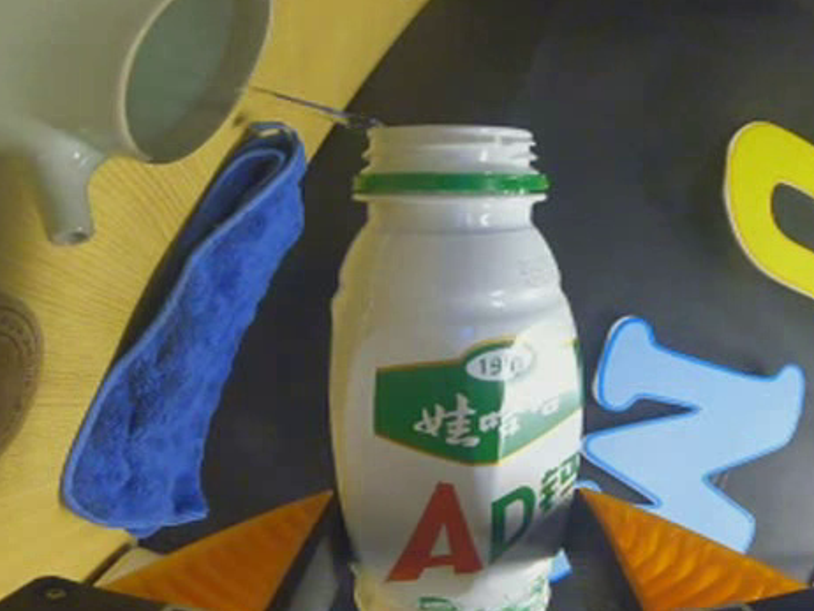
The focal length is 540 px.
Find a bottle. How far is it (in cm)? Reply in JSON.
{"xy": [453, 321], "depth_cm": 10.0}
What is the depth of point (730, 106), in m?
0.447
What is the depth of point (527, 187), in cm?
10.3
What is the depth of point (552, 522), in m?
0.122
